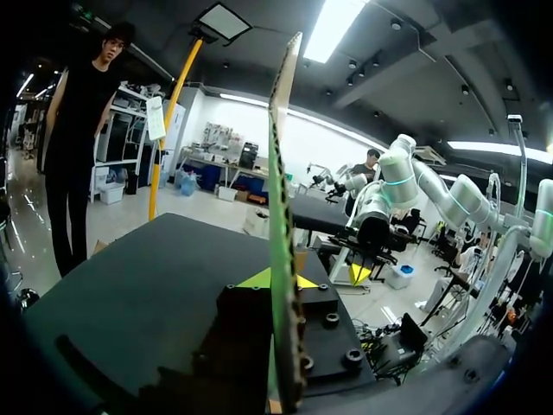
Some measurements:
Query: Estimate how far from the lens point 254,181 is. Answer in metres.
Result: 4.416 m.
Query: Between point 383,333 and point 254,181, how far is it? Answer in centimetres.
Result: 401.0 cm.
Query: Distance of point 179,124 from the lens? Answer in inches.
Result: 144.3 in.
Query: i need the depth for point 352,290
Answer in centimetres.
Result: 178.1 cm.
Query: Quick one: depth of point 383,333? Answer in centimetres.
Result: 103.6 cm.
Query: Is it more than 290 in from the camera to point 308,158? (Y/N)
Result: N.
